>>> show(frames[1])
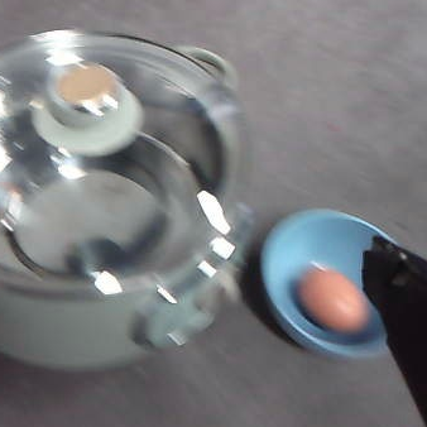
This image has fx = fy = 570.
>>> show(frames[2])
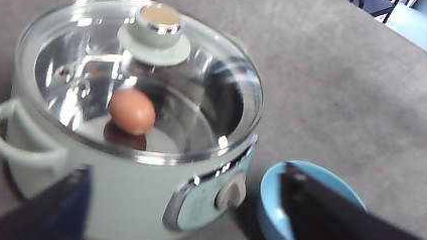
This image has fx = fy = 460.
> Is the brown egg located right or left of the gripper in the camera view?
left
